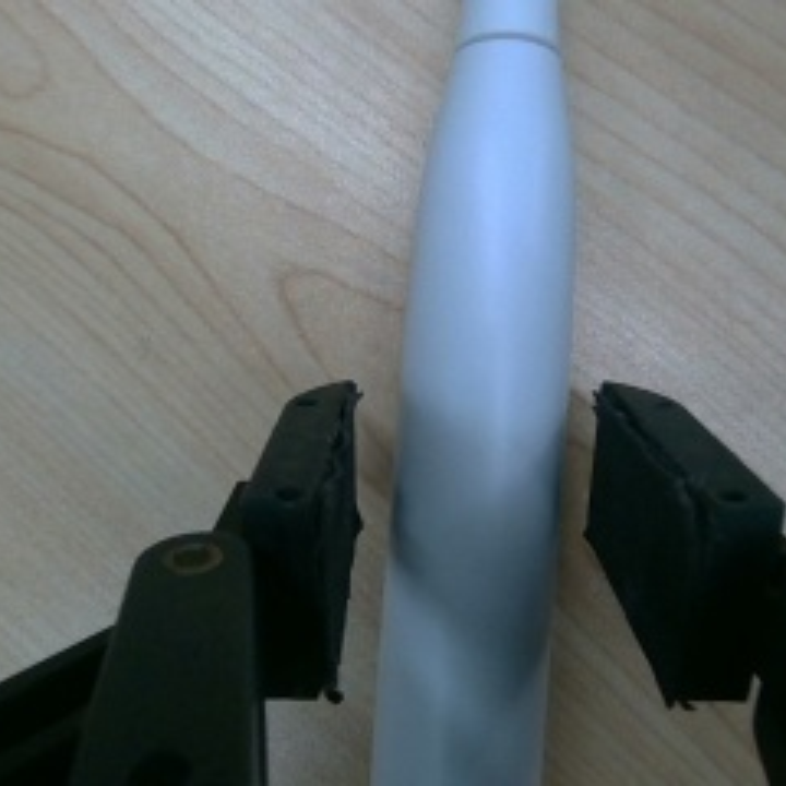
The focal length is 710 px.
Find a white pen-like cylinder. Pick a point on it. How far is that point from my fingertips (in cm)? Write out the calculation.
Where the fingertips would meet: at (471, 434), depth ≈ 11.2 cm
White pen-like cylinder: at (486, 352), depth ≈ 9.7 cm
Forward = object depth - fingertip depth = 9.7 - 11.2 = -1.5 cm
Right of the fingertips ≈ 0.1 cm
Down from the fingertips ≈ -1.2 cm
Total distance = √(forward² + right² + down²) = √((-1.5)² + 0.1² + (-1.2)²) = 1.9 cm
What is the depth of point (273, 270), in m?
0.12
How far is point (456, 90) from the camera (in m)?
0.11
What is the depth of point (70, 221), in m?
0.12
